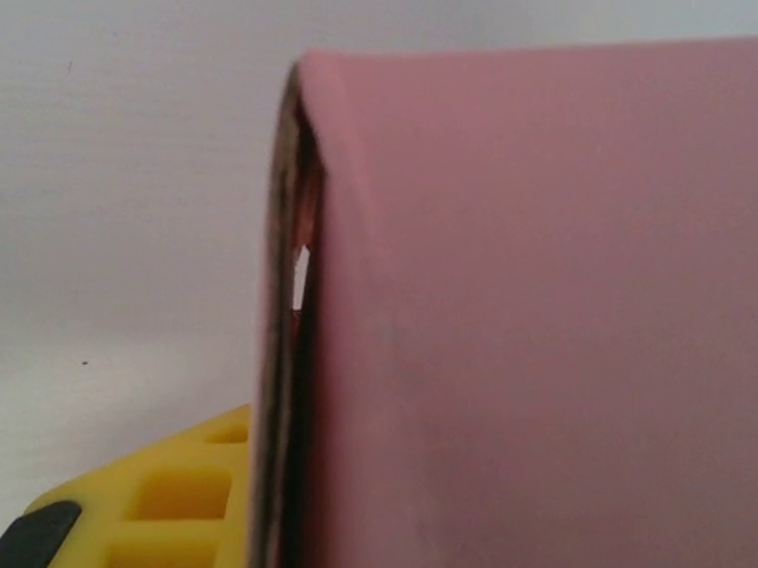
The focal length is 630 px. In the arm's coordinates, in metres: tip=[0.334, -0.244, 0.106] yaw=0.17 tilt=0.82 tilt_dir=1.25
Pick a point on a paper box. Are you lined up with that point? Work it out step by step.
Paper box: at (534, 377)
Spot straight below the gripper: (155, 397)
Offset right in the image ≈ -0.013 m, ignoring height (the point only appears right of the landing spot because of the viewpoint)
Offset up in the image ≈ 0.010 m
Image right, in the arm's axes = (cos(yaw), sin(yaw)) = (cos(0.17), sin(0.17)) = (0.986, 0.169)
Image up, in the arm's axes = (-sin(yaw), cos(yaw)) = (-0.169, 0.986)
Move = offset right * image right + offset up * image up = -0.013 * (0.986, 0.169) + 0.010 * (-0.169, 0.986) = (-0.015, 0.008) m
New position = tip + move = (0.334, -0.244) + (-0.015, 0.008) = (0.319, -0.236) m
Distance to move = sqrt((-0.015)^2 + 0.008^2) = 0.017 m
Lined up (within 0.02 m)? 0.017 < 0.02, so yes
